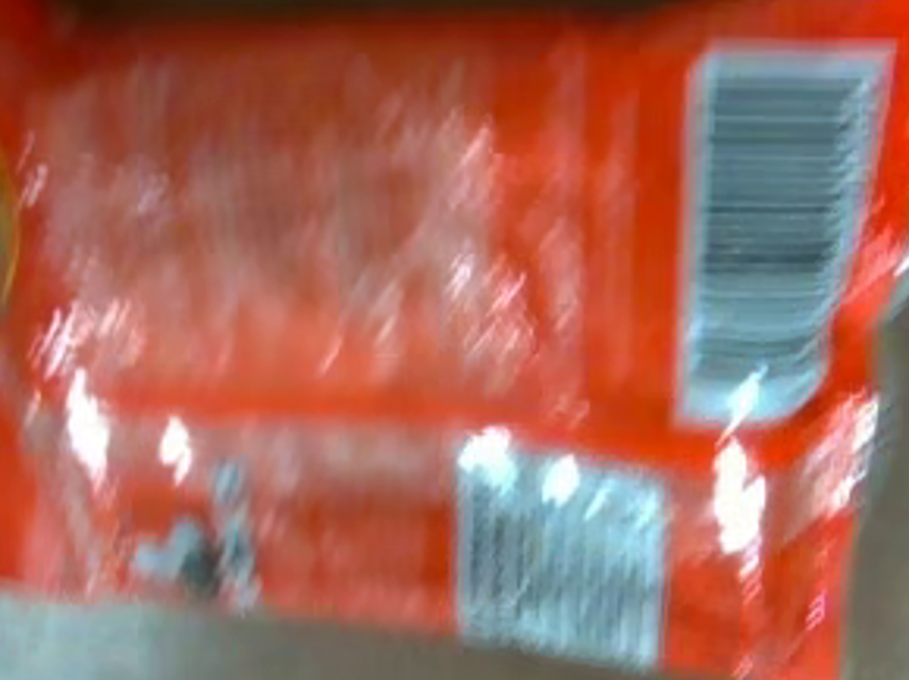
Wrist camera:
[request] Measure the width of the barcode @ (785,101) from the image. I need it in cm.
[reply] I'd say 1.9 centimetres.
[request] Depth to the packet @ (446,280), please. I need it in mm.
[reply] Around 129 millimetres.
